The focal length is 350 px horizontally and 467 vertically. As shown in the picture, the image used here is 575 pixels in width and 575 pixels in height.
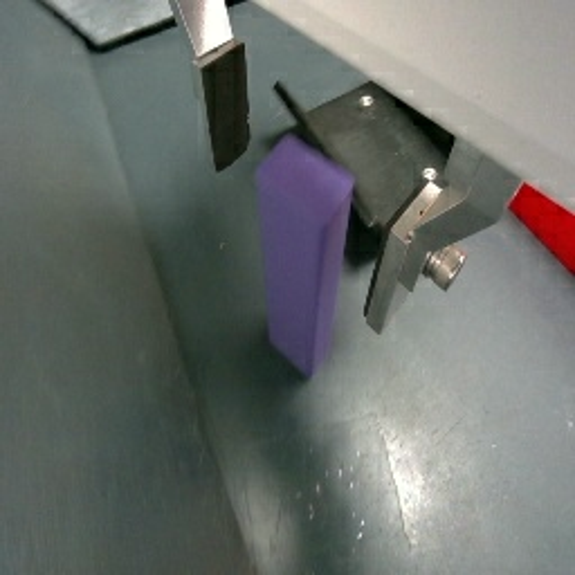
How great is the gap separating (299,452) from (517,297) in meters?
0.156

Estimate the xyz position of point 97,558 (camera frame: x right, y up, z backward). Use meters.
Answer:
(-0.063, -0.070, -0.120)

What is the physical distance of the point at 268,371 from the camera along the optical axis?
0.204m

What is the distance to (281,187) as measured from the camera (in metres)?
0.126

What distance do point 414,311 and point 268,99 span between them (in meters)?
0.191

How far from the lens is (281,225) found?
136 mm

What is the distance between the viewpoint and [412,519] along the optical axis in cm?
17.0

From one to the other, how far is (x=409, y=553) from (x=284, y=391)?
0.085 m

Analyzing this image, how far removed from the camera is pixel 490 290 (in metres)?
0.222

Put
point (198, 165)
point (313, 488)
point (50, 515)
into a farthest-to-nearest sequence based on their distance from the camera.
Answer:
point (198, 165) > point (313, 488) > point (50, 515)

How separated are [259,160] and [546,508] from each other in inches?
9.51

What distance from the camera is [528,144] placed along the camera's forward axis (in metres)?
0.064

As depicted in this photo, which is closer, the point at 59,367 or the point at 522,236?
the point at 59,367

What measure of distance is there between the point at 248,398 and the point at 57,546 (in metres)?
0.101

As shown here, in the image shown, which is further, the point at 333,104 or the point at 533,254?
the point at 333,104

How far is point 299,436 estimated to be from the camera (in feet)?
0.617

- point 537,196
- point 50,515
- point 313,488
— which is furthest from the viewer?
point 537,196

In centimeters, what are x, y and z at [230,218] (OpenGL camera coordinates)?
(-3.7, 3.7, -25.4)

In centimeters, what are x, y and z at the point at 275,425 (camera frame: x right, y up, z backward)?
(-0.3, -5.7, -19.1)

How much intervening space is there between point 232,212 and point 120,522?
0.168m

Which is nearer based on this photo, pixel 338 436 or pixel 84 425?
pixel 84 425

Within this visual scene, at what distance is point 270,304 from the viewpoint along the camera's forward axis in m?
0.180

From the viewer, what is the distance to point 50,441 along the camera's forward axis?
0.130m
